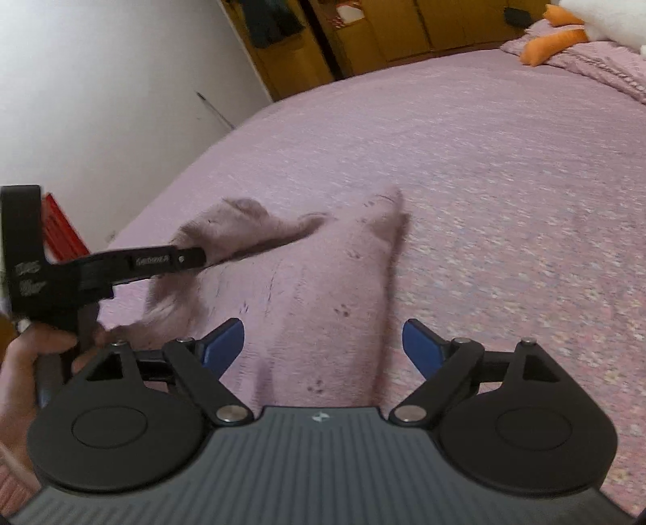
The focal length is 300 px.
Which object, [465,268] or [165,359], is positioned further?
[465,268]

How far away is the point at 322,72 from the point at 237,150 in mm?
2172

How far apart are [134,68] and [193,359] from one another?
273.6cm

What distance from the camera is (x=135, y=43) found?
1.643 m

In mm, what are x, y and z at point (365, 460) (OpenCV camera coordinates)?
(7, 35, 46)

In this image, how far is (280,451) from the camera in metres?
0.048

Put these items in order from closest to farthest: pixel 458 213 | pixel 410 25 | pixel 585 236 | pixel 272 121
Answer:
pixel 585 236, pixel 458 213, pixel 272 121, pixel 410 25

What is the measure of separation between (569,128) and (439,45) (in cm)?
201.0

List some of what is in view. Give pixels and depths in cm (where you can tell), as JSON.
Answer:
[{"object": "pink floral bedspread", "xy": [504, 181], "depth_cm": 33.8}, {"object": "small fuzzy mauve garment", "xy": [323, 291]}, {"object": "red chair", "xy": [60, 225]}]

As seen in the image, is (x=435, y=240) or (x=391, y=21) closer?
(x=435, y=240)

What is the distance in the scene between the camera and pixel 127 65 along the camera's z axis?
164.2 centimetres

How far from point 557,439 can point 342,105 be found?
101.6 cm

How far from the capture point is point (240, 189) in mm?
642

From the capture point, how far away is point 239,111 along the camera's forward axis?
9.085ft

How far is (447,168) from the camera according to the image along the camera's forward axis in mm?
407

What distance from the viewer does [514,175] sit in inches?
13.32

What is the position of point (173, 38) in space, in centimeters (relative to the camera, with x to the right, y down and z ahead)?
(-142.2, -206.6, 196.2)

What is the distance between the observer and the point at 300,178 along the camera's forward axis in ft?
1.833
